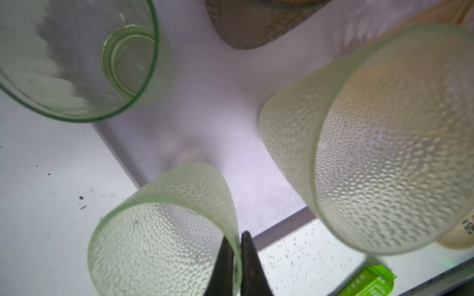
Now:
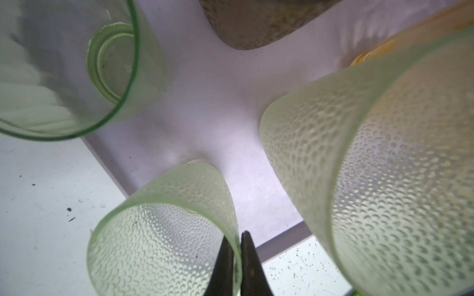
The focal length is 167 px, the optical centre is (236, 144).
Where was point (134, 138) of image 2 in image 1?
[143, 130]
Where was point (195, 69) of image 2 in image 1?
[200, 67]
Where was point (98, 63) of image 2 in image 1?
[112, 61]
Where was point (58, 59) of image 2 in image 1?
[76, 58]
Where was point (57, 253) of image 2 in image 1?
[69, 240]
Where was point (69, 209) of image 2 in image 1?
[81, 198]
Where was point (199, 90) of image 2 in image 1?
[203, 86]
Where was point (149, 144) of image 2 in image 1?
[156, 136]
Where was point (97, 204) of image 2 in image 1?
[107, 193]
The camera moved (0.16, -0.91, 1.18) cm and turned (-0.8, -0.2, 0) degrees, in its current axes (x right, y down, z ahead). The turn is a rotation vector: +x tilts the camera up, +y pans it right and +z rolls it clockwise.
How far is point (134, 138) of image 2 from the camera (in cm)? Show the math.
In image 1: (143, 130)
Lens distortion: small
With the camera's turn undone = (143, 130) rotated by (0.8, 0.2, 0) degrees = (144, 128)
Disparity in x = 144 - 134 = 10 px
Pixels from centre = 144 - 236 = -92 px
Depth = (focal length · move right - pixels from centre · move ahead) / disparity = (167 · 0.16 - (-92) · 1.18) / 10 = (26.72 - (-108.56)) / 10 = 135.28 / 10 = 13.5 cm
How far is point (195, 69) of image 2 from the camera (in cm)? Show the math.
In image 1: (200, 67)
Lens distortion: small, but non-square pixels can throw off triangulation
Estimated depth ≈ 13.4 cm
